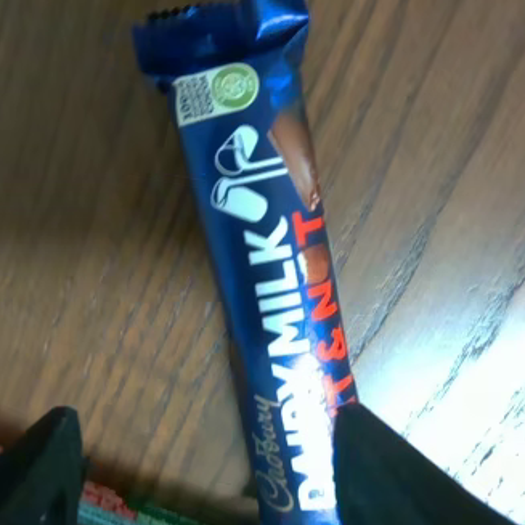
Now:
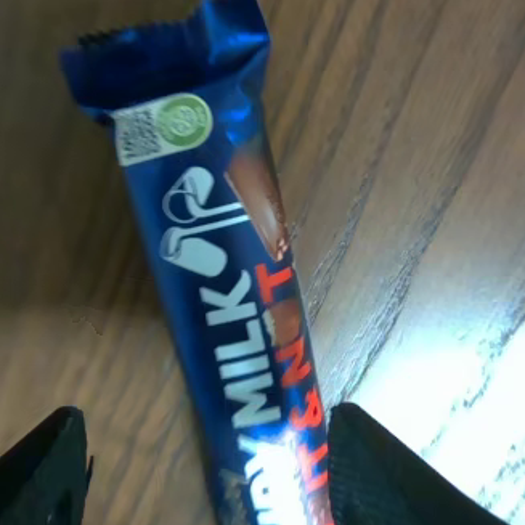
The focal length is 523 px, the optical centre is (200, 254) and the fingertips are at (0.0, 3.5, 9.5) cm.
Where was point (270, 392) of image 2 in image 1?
[301, 325]
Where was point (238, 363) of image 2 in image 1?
[274, 298]
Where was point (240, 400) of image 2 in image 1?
[275, 331]
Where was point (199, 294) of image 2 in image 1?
[243, 236]
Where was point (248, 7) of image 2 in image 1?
out of view
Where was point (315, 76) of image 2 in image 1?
[348, 53]
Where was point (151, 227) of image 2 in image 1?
[203, 178]
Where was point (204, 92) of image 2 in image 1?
[253, 62]
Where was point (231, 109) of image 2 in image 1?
[275, 77]
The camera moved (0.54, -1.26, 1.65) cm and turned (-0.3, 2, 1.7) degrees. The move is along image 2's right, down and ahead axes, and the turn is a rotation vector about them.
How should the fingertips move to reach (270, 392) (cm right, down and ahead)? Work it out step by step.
Same point in image 1: (301, 325)
Lens distortion: small
With the camera's turn undone = (301, 325) rotated by (0.3, -2, -1.7) degrees = (284, 319)
Disparity in y = 319 - 392 = -73 px
Pixels from centre = 319 - 254 = 65 px
Depth = (focal length × move down - pixels from centre × move ahead) / disparity = (523 × (-1.26) - 65 × 1.65) / (-73) = (-658.98 - 107.25) / (-73) = -766.23 / (-73) = 10.5 cm
Right of the camera = (x - centre x) × depth / focal length = (270 - 200) × 10.5 / 523 = 1.4 cm
Down from the camera = (y - centre y) × depth / focal length = (392 - 254) × 10.5 / 523 = 2.8 cm
From the fingertips = (right, down, depth) - fingertips = (1.4, 2.8, 10.5) - (0.0, 3.5, 9.5) = (1.4, -0.7, 1.0) cm
If I closed now, would that point be between the fingertips? maybe
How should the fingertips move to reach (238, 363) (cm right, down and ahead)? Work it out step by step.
Same point in image 1: (274, 298)
Lens distortion: small
With the camera's turn undone = (274, 298) rotated by (0.3, -2, -1.7) degrees = (257, 293)
Disparity in y = 293 - 363 = -70 px
Pixels from centre = 293 - 254 = 39 px
Depth = (focal length × move down - pixels from centre × move ahead) / disparity = (523 × (-1.26) - 39 × 1.65) / (-70) = (-658.98 - 64.35) / (-70) = -723.33 / (-70) = 10.3 cm
Right of the camera = (x - centre x) × depth / focal length = (238 - 200) × 10.3 / 523 = 0.7 cm
Down from the camera = (y - centre y) × depth / focal length = (363 - 254) × 10.3 / 523 = 2.1 cm
From the fingertips = (right, down, depth) - fingertips = (0.7, 2.1, 10.3) - (0.0, 3.5, 9.5) = (0.7, -1.4, 0.8) cm
If I closed now, would that point be between the fingertips? maybe
